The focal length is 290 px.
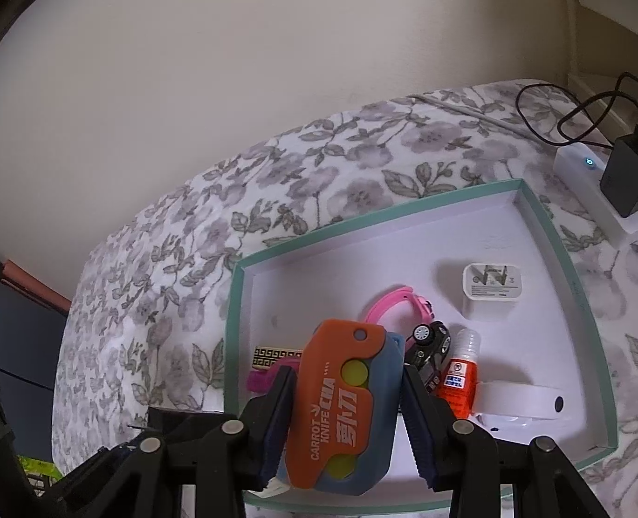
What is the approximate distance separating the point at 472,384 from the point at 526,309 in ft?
0.250

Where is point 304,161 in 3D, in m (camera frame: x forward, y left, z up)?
(0.381, 0.022, 0.135)

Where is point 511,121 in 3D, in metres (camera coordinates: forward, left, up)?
(0.271, -0.233, 0.184)

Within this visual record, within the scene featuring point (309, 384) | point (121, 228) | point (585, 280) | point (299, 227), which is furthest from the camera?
point (121, 228)

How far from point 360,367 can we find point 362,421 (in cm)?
2.0

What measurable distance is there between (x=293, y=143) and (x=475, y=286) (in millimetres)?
353

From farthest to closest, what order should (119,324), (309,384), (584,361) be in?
(119,324), (584,361), (309,384)

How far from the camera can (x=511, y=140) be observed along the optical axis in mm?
256

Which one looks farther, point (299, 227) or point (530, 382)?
point (299, 227)

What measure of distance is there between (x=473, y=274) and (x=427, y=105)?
296mm

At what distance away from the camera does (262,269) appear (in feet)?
0.975

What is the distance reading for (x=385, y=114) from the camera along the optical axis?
0.367 metres

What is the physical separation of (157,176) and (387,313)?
0.592 metres

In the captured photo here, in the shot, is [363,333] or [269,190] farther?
[269,190]

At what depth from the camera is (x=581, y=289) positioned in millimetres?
136

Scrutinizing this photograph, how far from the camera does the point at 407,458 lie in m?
0.156

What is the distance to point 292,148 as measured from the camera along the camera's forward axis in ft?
1.352

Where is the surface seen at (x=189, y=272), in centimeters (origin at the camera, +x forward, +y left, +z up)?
(35.7, 17.3, -1.4)

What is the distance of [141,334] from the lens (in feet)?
1.200

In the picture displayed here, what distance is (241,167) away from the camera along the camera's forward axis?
455 millimetres

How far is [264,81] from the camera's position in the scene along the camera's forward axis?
407 mm

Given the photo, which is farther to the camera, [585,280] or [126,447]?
[585,280]

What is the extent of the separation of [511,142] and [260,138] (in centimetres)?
40.4
